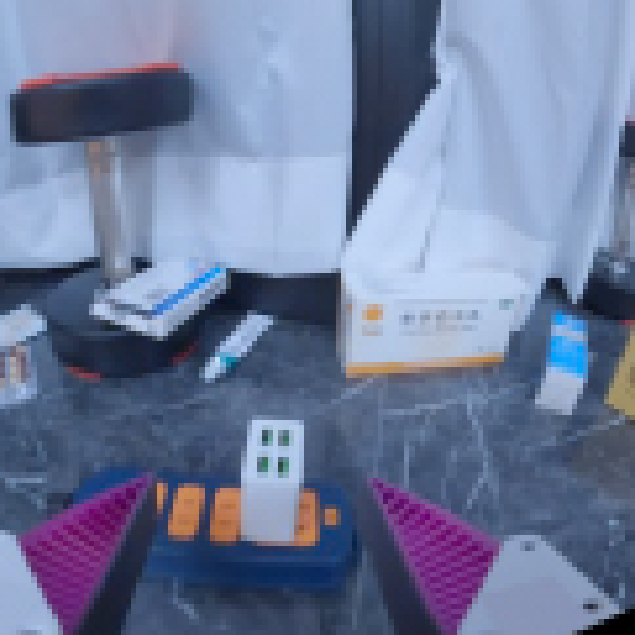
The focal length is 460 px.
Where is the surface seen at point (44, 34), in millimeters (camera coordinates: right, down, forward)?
(-264, -287, 332)

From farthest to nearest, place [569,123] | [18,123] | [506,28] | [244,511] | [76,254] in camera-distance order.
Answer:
[76,254]
[569,123]
[506,28]
[18,123]
[244,511]

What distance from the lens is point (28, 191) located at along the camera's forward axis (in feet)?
1.424

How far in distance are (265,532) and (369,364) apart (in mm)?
221

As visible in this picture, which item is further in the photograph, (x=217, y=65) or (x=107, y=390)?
(x=107, y=390)

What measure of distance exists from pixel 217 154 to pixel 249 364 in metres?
0.205

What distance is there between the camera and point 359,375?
0.421m

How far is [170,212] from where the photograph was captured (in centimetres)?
45.1

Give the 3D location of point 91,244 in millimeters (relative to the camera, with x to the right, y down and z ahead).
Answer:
(-262, -87, 488)

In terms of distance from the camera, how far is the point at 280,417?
1.208ft

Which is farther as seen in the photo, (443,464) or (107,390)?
(107,390)

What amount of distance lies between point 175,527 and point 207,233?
309 mm

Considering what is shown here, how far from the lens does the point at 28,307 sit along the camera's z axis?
487 mm

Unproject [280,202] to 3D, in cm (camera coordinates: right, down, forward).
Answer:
(-3.2, -10.4, 40.6)

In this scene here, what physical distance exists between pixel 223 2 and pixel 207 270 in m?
0.246

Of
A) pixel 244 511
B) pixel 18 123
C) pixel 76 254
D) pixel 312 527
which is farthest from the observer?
pixel 76 254

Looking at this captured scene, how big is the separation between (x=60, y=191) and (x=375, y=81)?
36.3 centimetres

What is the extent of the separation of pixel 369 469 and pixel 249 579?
0.128m

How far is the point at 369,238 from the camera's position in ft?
1.376

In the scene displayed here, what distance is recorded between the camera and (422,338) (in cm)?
41.3

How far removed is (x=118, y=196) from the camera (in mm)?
381

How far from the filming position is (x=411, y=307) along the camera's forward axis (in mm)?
394

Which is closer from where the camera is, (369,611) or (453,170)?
(369,611)
